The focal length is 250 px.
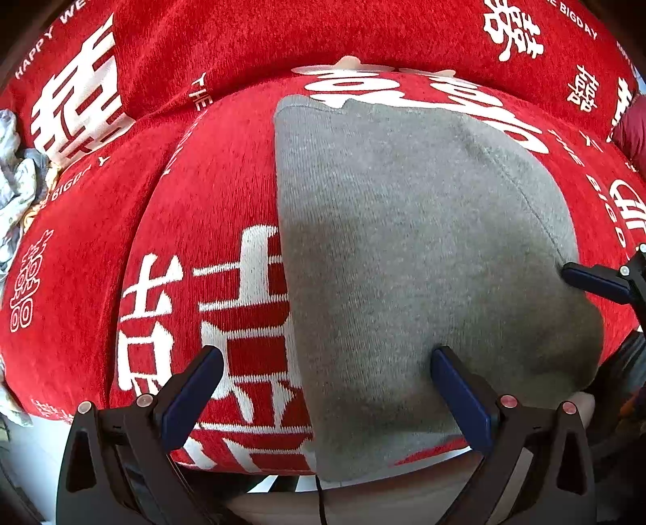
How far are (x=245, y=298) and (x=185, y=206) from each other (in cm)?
11.4

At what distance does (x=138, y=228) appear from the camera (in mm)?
216

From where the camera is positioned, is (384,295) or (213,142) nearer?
(384,295)

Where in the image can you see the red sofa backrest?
[323, 36]

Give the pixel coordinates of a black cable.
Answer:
(321, 500)

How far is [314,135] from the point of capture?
0.501 feet

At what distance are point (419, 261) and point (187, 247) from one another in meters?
0.164

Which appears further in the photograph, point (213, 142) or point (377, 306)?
point (213, 142)

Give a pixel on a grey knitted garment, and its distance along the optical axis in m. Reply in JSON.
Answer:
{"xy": [403, 251], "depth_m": 0.112}

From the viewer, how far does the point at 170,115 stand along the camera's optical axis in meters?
0.322

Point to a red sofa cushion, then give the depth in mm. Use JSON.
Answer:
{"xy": [209, 194], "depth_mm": 193}

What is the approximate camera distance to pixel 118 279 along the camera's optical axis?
18.9cm

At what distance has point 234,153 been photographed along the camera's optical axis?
8.54 inches

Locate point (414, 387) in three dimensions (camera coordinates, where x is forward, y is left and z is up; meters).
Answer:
(0.097, -0.039, -0.049)

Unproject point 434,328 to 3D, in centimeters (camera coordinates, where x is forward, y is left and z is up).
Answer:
(10.2, -4.9, -2.4)

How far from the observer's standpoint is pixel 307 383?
10.4 cm

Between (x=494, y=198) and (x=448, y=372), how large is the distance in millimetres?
108

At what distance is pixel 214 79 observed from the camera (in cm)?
27.9

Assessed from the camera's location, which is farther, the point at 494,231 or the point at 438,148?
the point at 438,148

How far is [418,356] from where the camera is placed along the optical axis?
0.099m

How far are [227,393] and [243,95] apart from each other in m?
0.407
